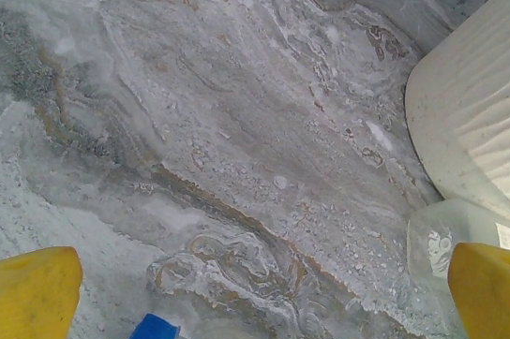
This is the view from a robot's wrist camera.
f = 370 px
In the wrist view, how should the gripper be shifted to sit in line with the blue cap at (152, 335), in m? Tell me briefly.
0.051 m left and 0.088 m down, roughly.
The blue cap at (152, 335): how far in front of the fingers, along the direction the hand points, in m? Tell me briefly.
0.042 m forward.
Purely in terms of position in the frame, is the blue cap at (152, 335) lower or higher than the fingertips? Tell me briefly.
The blue cap at (152, 335) is lower in the frame.
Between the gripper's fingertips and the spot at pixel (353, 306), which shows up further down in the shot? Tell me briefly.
The spot at pixel (353, 306) is further down in the shot.
